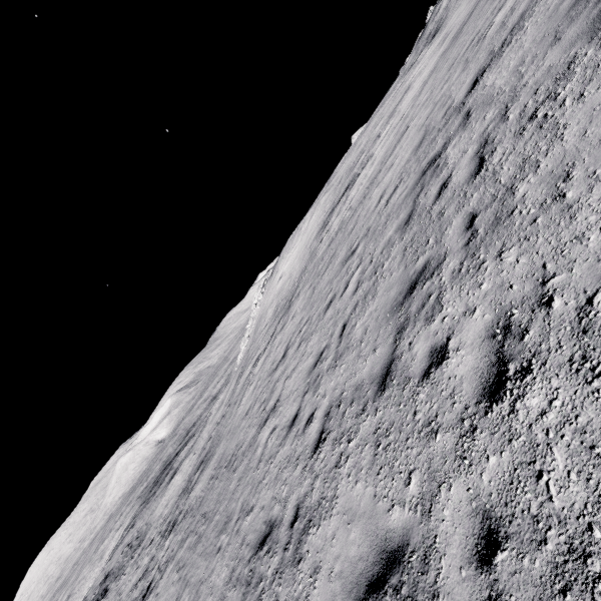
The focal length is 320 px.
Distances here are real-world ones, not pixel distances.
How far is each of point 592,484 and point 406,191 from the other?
26.7 ft

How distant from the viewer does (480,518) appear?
8.79ft

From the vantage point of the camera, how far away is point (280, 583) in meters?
5.15

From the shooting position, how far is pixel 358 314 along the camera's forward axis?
7801mm

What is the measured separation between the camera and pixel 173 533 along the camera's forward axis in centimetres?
1909

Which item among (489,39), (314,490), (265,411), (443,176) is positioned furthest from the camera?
(265,411)

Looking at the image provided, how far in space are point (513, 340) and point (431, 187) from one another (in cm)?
510

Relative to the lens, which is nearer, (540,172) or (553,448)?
(553,448)

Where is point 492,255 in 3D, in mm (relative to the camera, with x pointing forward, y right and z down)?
(4130, 2450, -572)

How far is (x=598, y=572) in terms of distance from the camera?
1896mm

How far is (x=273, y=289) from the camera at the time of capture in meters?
29.0

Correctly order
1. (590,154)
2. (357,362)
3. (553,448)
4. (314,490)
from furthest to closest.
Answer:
(357,362)
(314,490)
(590,154)
(553,448)

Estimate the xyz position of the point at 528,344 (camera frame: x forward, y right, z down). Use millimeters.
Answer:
(3039, 2136, 406)

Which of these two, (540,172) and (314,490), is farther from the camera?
(314,490)

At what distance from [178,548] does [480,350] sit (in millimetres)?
17874

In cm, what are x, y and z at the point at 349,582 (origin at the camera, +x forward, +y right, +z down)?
(374, 56, 327)

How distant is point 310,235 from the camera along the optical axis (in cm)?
2518

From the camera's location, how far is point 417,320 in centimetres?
510

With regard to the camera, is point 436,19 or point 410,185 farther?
point 436,19

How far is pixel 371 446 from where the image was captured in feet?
15.2

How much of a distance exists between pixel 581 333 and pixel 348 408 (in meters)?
3.94

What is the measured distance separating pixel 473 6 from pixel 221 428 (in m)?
27.5

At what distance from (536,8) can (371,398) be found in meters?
8.85
